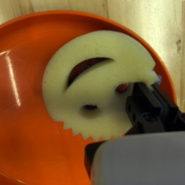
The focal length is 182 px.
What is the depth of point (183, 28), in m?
0.184
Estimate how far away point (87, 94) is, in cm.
15.8
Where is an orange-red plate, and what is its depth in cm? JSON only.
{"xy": [10, 137], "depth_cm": 22.9}
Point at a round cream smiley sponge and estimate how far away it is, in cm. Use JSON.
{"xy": [99, 92], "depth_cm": 15.5}
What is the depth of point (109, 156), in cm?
7.0
